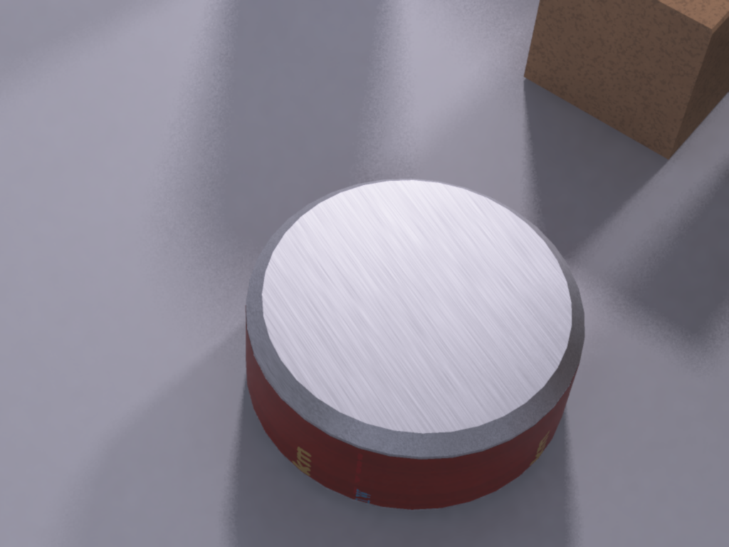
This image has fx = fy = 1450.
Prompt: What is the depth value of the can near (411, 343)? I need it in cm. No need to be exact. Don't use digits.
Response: thirty-five centimetres

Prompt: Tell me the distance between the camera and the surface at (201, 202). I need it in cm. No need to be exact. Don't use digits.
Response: forty-two centimetres

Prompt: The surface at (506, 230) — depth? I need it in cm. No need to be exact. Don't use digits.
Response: thirty-seven centimetres

